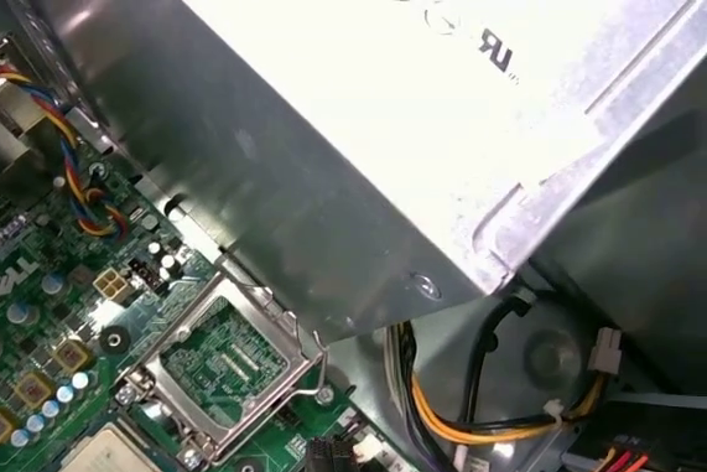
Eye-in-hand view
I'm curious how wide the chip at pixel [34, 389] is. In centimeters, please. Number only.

1.2

